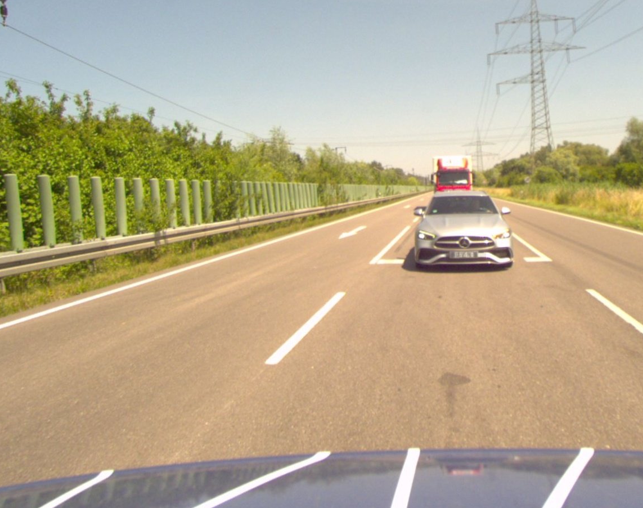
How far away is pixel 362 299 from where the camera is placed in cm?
787

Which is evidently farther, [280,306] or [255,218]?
[255,218]

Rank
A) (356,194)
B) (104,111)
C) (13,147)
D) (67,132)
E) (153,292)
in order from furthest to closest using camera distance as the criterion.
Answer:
(356,194) > (104,111) > (67,132) > (13,147) > (153,292)

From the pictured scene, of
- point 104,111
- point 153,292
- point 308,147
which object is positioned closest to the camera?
point 153,292

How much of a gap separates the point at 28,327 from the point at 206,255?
6.33 meters

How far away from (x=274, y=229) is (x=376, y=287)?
38.8 feet

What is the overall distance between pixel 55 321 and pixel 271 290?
298 centimetres

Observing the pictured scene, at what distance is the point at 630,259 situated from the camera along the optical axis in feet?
33.2

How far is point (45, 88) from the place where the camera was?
47.3ft

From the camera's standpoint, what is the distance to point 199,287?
31.9 feet

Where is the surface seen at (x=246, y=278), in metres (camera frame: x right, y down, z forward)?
(-1.30, 0.42, 10.33)

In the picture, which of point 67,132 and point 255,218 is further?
point 255,218

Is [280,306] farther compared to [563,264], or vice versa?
[563,264]

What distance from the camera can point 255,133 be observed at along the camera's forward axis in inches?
1270

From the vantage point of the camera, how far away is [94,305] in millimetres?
8712

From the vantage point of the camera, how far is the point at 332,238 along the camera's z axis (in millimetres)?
17561

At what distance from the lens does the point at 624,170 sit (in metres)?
43.0

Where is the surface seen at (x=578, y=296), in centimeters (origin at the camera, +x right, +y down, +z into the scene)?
(377, 63, 704)

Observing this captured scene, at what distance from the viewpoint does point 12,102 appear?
512 inches

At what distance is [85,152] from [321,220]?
12847mm

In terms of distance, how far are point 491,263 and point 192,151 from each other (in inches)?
597

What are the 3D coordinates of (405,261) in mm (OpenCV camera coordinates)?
(1964, 146, 11448)

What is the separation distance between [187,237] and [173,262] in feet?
4.17
